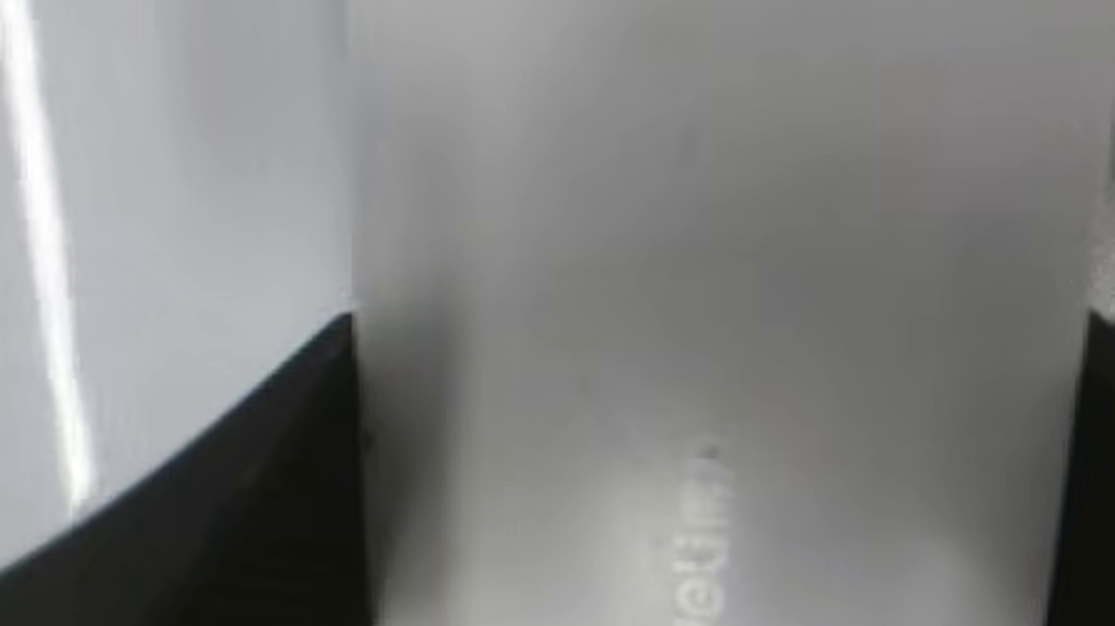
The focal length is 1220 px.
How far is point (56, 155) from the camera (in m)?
0.156
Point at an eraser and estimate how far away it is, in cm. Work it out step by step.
Location: (724, 258)
Endpoints: (365, 255), (1088, 255)
Apparent span = 1088 - 365 = 723 px
True span: about 6.0 cm
Distance from the camera = focal length * true span / apparent span = 1220 * 6.0 / 723 = 10.1 cm
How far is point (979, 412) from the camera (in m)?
0.103
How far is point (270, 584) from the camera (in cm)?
8.3
